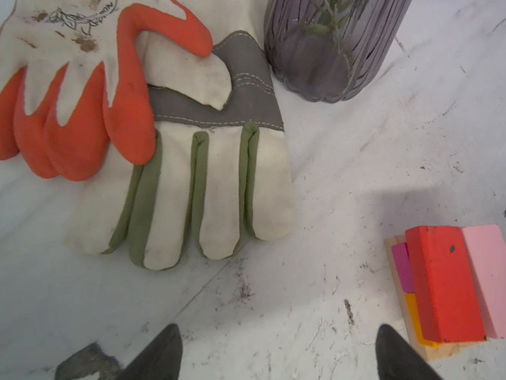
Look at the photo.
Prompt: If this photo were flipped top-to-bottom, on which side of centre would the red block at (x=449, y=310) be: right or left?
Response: right

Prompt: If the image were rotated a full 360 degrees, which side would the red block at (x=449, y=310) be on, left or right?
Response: right

